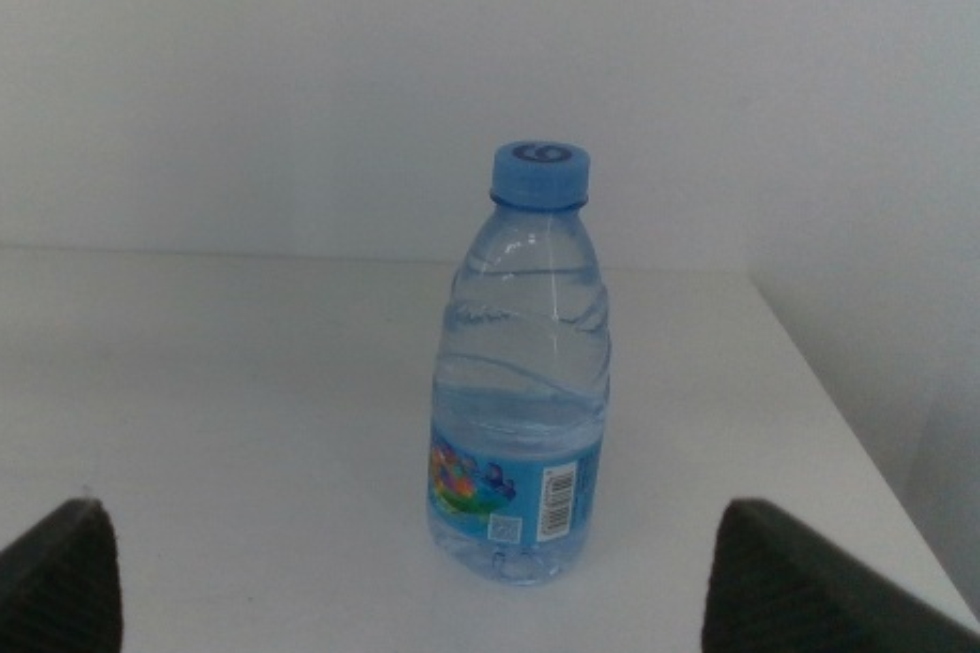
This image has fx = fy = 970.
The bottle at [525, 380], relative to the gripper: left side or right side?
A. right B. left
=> A. right
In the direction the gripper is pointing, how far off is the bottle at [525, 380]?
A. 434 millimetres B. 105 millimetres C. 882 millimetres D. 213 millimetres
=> D. 213 millimetres
